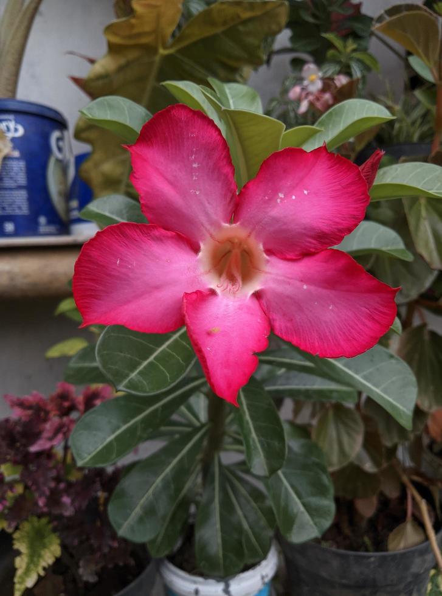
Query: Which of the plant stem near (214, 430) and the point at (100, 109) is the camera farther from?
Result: the plant stem near (214, 430)
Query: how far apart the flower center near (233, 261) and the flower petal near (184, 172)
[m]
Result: roughly 0.027 meters
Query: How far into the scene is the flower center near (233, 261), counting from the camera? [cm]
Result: roughly 13.8 centimeters
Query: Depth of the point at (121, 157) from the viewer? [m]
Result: roughly 0.259 meters
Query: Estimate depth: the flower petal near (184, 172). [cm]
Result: roughly 12.5 centimeters
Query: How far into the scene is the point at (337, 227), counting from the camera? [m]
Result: roughly 0.123 meters
